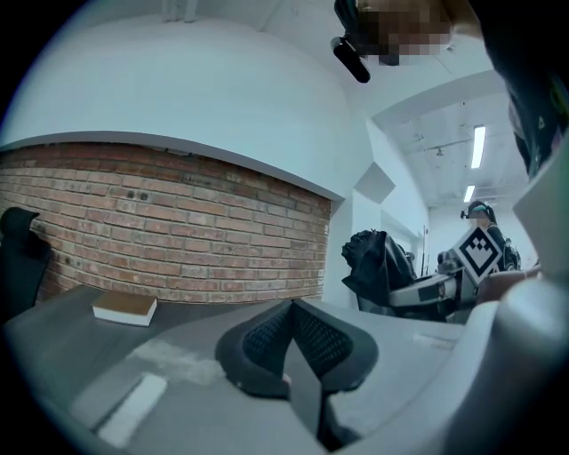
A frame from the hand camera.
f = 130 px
Query: Judge whether the spot at (346, 147) lies more than 150 cm away from the camera.
Result: nope
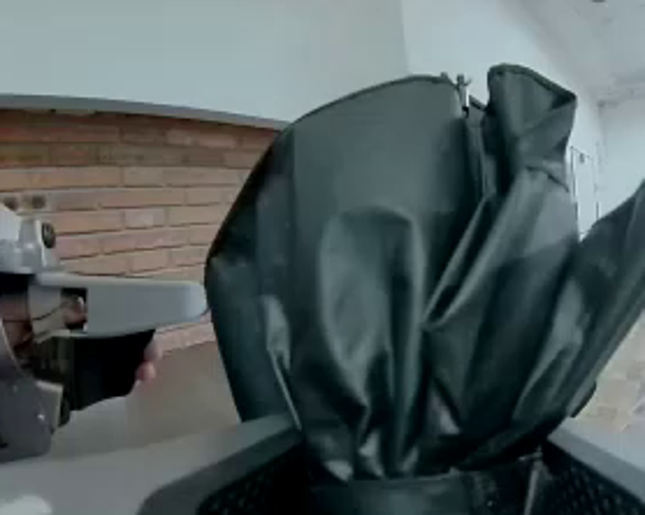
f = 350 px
Query: Judge whether the spot at (300, 31) lies more than 200 cm away from the camera.
Result: nope
